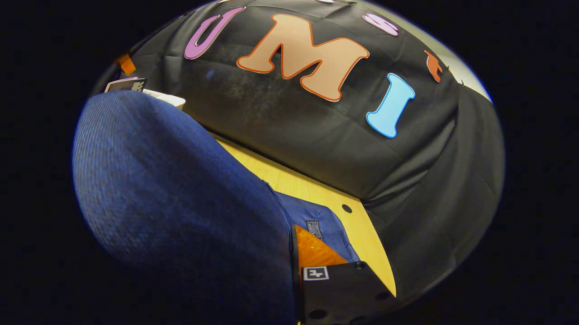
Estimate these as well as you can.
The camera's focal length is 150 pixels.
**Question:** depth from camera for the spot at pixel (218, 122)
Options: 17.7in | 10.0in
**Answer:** 17.7in

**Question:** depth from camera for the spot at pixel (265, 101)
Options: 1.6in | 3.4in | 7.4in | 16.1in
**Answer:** 16.1in

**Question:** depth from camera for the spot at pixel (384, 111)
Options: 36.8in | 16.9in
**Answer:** 16.9in

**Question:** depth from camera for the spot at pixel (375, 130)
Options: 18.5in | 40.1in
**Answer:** 18.5in

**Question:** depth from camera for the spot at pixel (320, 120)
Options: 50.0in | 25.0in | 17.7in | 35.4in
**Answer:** 17.7in

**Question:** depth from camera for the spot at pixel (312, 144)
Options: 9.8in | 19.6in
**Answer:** 19.6in

